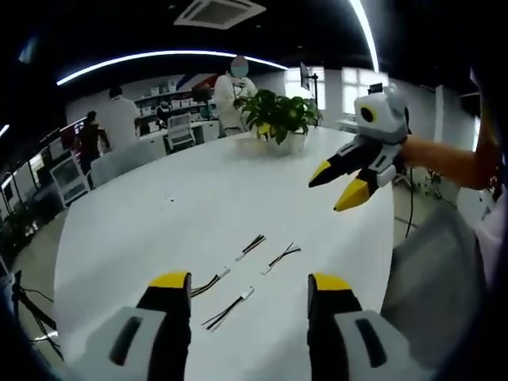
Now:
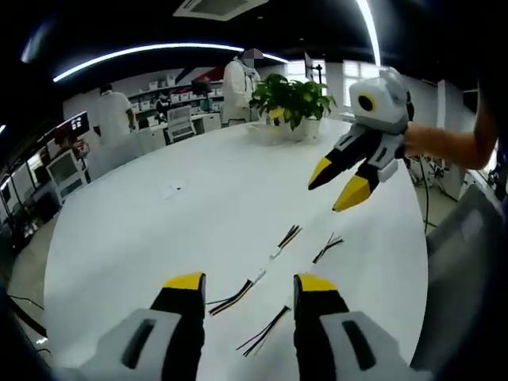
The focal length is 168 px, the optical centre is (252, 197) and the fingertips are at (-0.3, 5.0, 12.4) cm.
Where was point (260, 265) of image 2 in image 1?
[226, 265]
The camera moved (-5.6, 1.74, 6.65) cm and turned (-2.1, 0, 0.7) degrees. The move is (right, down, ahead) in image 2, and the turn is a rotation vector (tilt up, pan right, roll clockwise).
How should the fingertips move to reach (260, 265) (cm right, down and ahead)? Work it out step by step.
Same point in image 1: (226, 265)
Lens distortion: small
Without the rotation = (226, 265) rotated by (2.1, 0, -0.7) degrees = (227, 258)
Shift in x = 227 - 260 = -33 px
Pixels from centre = 227 - 252 = -25 px
Depth = (focal length * move right - pixels from centre * move ahead) / shift = (168 * (-5.6) - (-25) * 6.65) / (-33) = (-940.8 - (-166.25)) / (-33) = -774.55 / (-33) = 23.5 cm
Right of the camera ~ 1.1 cm
Down from the camera ~ 10.2 cm
From the fingertips = (right, down, depth) - fingertips = (1.1, 10.2, 23.5) - (-0.3, 5.0, 12.4) = (1.4, 5.2, 11.1) cm
Between the fingers? no
